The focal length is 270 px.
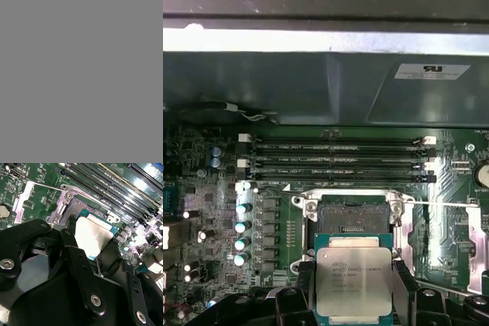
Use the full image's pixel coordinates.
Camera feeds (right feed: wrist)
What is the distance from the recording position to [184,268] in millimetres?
223

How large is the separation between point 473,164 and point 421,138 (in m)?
0.053

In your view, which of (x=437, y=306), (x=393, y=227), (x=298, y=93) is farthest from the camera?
(x=393, y=227)

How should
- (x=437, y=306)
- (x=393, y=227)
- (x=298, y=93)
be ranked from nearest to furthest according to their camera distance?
1. (x=437, y=306)
2. (x=298, y=93)
3. (x=393, y=227)

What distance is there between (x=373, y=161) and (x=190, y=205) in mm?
158

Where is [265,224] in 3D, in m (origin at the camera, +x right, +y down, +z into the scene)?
(-0.049, 0.050, 0.221)

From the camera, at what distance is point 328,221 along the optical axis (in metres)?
0.221

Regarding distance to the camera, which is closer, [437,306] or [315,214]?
[437,306]

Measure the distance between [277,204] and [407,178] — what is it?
0.110 meters

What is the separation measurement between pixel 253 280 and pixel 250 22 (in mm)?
202

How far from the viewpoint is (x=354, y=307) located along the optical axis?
0.483ft

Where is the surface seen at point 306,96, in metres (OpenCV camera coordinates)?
(-0.012, -0.040, 0.163)

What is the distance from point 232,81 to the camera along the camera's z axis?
0.472 ft

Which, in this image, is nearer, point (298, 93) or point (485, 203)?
point (298, 93)

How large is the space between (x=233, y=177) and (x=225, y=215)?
33 millimetres

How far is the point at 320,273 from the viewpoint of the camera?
149 millimetres

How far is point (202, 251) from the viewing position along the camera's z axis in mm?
227

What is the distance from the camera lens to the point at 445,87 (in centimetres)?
13.8

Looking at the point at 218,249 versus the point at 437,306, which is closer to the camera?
the point at 437,306

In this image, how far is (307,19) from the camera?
8.2 centimetres

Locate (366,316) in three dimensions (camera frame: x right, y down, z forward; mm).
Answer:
(23, 85, 147)

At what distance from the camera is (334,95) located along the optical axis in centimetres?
15.8

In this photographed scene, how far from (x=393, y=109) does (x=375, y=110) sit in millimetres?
12
